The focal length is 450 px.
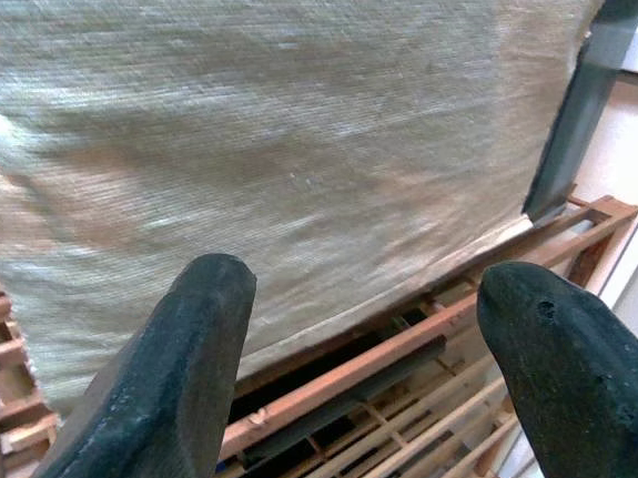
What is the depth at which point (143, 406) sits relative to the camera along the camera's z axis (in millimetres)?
56

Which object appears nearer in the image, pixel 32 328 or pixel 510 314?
pixel 510 314

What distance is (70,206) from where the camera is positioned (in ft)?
0.487

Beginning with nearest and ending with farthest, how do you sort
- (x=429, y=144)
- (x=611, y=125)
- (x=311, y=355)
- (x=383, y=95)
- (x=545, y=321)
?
(x=545, y=321) → (x=383, y=95) → (x=429, y=144) → (x=311, y=355) → (x=611, y=125)

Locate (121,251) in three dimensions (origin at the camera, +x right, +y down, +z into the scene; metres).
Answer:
(-0.072, 0.004, 0.164)

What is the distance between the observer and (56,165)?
0.459 ft

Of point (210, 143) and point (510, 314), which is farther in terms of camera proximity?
point (210, 143)

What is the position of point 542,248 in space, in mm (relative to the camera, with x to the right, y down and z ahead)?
(208, 9, 408)

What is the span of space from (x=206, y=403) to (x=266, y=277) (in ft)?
0.452

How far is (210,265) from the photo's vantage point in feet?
0.290

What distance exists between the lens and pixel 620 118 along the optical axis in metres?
0.465

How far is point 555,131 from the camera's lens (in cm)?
31.3

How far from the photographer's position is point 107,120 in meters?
0.139

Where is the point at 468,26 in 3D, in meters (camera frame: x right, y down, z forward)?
(0.070, -0.100, 0.206)

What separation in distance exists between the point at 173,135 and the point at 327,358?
17.7cm

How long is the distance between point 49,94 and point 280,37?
0.245 feet

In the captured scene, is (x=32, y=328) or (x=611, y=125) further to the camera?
(x=611, y=125)

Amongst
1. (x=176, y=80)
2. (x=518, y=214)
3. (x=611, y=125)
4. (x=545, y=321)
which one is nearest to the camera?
(x=545, y=321)

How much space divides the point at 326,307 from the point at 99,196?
134mm

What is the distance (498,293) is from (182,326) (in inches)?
2.40

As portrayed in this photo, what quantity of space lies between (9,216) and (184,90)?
0.230 ft

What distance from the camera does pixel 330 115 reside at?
0.184 meters

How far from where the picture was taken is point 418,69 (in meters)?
0.200
